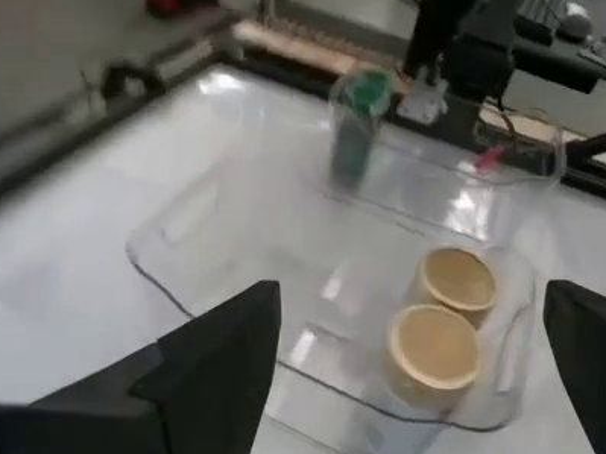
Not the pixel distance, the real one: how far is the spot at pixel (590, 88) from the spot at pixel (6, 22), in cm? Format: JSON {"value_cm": 276.5}
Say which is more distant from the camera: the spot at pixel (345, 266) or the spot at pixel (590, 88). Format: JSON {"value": "spot at pixel (590, 88)"}
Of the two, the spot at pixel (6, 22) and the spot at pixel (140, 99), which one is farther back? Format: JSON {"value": "spot at pixel (6, 22)"}
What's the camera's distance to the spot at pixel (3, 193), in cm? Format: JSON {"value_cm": 48.6}
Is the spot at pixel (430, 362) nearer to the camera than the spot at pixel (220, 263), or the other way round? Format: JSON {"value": "spot at pixel (430, 362)"}
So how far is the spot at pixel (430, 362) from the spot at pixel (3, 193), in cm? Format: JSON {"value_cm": 41.7}
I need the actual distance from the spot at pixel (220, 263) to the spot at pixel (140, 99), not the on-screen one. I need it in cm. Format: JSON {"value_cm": 28.2}
